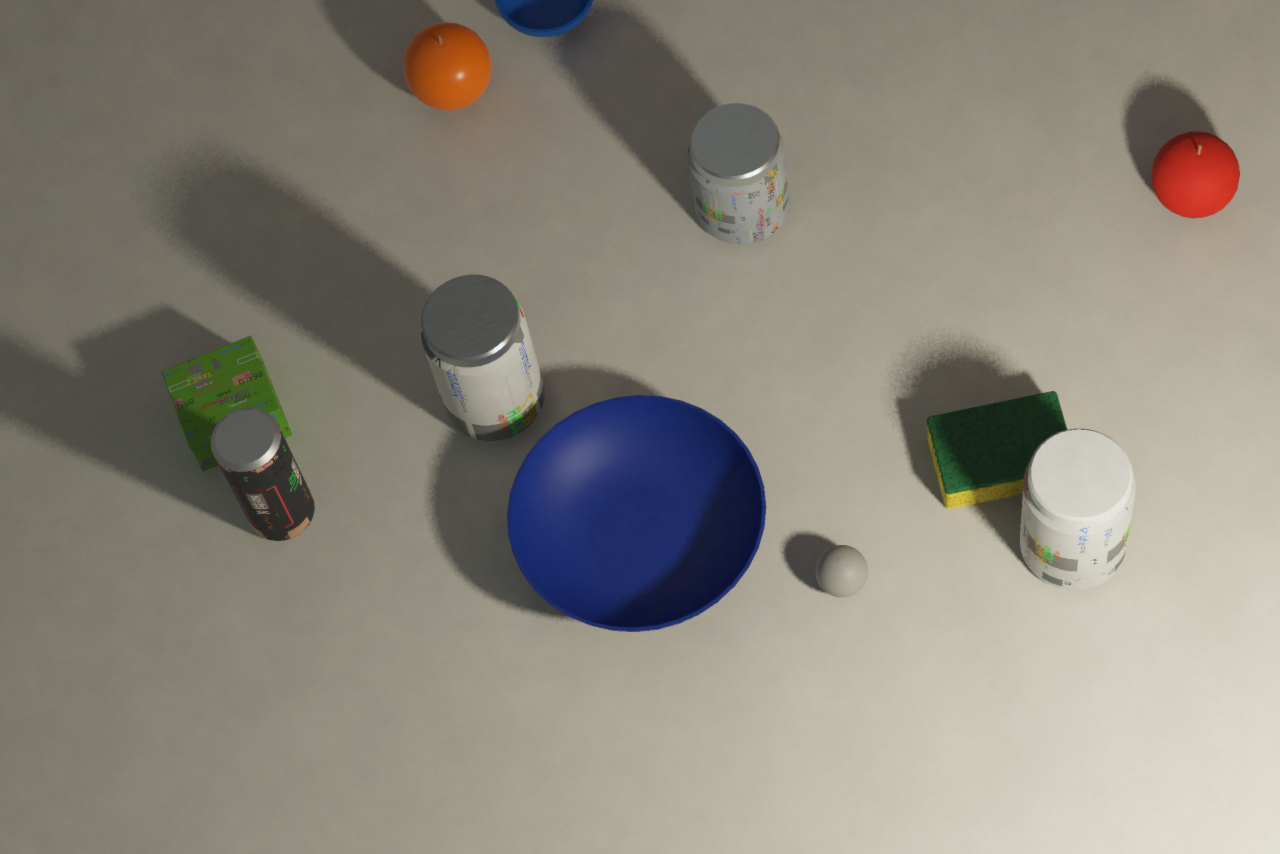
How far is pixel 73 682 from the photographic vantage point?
2.11m

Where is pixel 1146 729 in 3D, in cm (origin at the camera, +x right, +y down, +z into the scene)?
(37.1, 22.2, 201.0)

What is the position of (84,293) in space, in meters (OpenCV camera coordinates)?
(-0.460, -0.111, 2.270)

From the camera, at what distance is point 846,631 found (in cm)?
206.8

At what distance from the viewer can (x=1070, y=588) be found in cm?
205.7

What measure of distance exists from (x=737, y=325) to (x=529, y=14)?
0.36 m

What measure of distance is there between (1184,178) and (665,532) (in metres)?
0.49

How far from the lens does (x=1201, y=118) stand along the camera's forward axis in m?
2.24

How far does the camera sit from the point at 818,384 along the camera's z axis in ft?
7.10

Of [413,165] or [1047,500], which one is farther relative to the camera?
[413,165]

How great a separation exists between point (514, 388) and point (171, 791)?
0.40 meters

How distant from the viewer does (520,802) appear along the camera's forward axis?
203.2cm

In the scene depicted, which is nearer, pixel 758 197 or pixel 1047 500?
pixel 1047 500

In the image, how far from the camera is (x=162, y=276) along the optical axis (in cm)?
227.0

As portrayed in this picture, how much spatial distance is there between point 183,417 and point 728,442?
43.0 centimetres

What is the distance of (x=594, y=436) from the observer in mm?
2134

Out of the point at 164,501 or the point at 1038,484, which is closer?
the point at 1038,484
